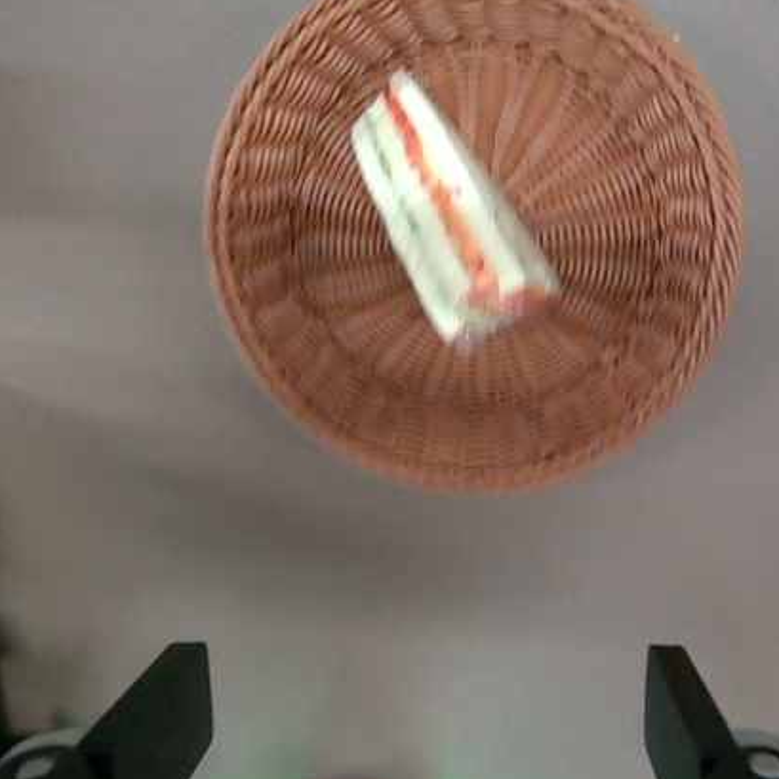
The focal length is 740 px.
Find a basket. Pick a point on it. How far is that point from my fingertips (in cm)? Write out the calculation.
Where the fingertips would meet: pixel (434, 654), depth ≈ 16.3 cm
Basket: pixel (608, 237), depth ≈ 44.0 cm
Forward = object depth − fingertip depth = 44.0 − 16.3 = 27.7 cm
Right of the fingertips ≈ 8.3 cm
Down from the fingertips ≈ -16.0 cm
Total distance = √(forward² + right² + down²) = √(27.7² + 8.3² + (-16.0)²) = 33.0 cm
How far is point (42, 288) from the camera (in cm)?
47.2
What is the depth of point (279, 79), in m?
0.37
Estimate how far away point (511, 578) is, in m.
0.56
